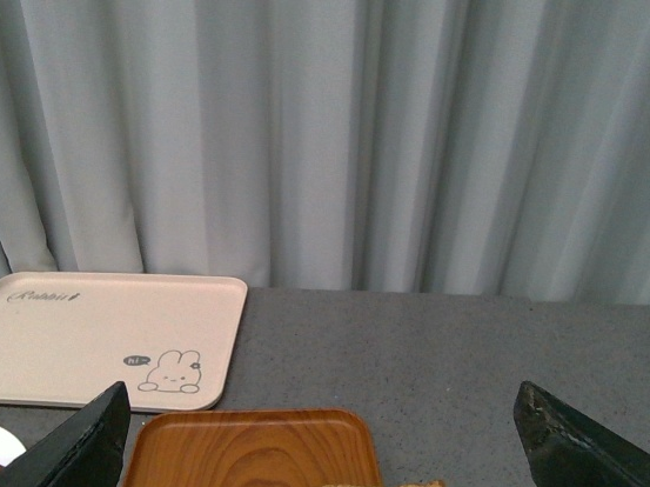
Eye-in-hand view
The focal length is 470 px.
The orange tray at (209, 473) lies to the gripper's left.
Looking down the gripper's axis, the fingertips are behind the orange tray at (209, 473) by 200 mm.
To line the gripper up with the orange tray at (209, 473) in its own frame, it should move 66 mm left and 280 mm down.
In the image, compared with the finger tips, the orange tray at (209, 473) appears lower.
